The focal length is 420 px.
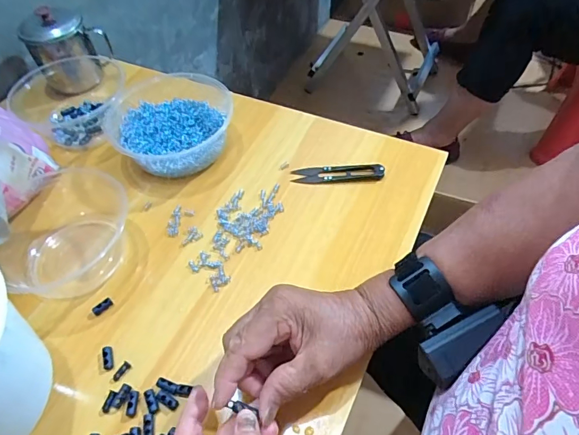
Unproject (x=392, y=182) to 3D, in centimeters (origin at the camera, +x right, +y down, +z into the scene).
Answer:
(11.5, -3.9, 47.0)

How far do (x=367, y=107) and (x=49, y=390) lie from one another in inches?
48.88

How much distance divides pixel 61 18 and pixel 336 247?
463 mm

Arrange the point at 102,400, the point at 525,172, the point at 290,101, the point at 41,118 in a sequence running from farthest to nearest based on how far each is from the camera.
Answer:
the point at 290,101
the point at 525,172
the point at 41,118
the point at 102,400

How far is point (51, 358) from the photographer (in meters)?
0.371

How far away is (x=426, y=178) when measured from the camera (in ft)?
1.540

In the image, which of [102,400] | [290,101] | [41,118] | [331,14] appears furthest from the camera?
[331,14]

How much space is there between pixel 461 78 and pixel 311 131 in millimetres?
573

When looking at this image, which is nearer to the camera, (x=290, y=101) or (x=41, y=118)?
(x=41, y=118)

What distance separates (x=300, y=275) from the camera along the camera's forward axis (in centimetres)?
40.6

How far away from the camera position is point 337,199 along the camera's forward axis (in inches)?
18.24

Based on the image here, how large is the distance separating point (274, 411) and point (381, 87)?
129.8cm

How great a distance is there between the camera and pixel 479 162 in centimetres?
116.6

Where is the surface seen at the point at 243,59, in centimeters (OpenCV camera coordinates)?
(-12.4, -42.4, 113.0)

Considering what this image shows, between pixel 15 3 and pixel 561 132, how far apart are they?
3.835 feet

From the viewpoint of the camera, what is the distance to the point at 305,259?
418 mm

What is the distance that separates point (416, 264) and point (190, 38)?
30.98 inches

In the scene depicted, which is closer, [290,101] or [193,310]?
[193,310]

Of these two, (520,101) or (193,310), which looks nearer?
(193,310)

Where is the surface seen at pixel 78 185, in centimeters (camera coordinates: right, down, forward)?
(-24.0, -3.6, 47.9)

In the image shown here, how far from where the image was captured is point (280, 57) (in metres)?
1.280

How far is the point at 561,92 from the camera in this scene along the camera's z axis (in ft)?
4.254

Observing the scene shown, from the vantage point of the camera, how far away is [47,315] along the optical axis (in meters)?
0.390
